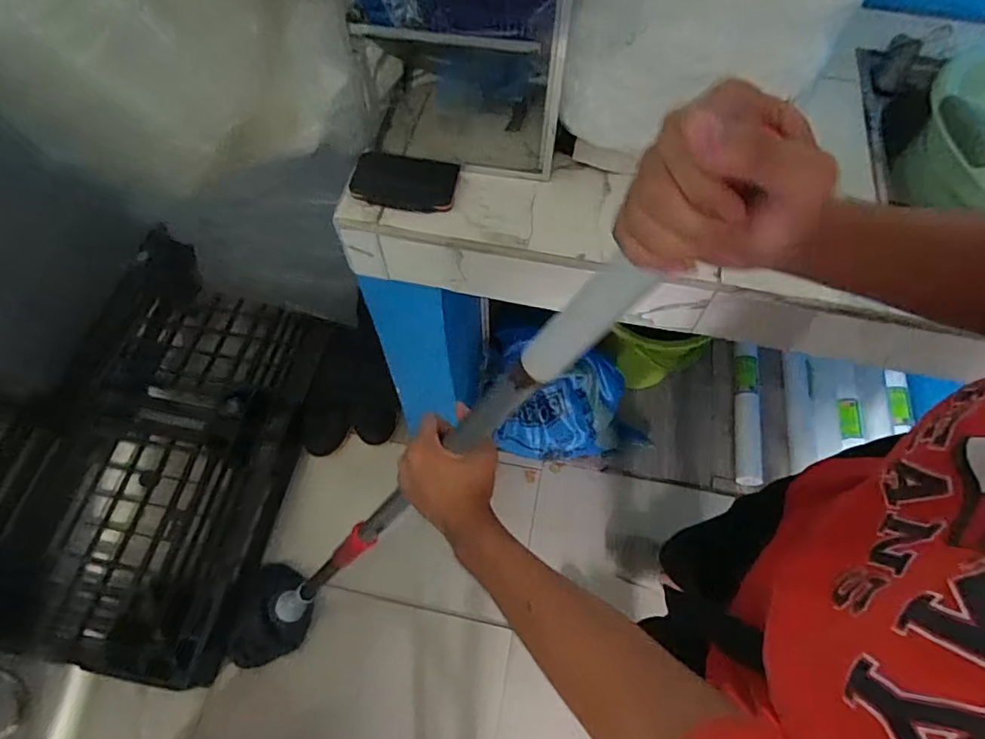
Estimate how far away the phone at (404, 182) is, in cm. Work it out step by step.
Edge pixels: (351, 175), (455, 192)
Real size parallel to the image plane: about 13.0 cm
Size in the image = sqrt((455 - 351)^2 + (192 - 175)^2) = 105 px
Focal length: about 540 px
Depth = focal length * real size / size in the image = 540 * 13.0 / 105 = 66.9 cm
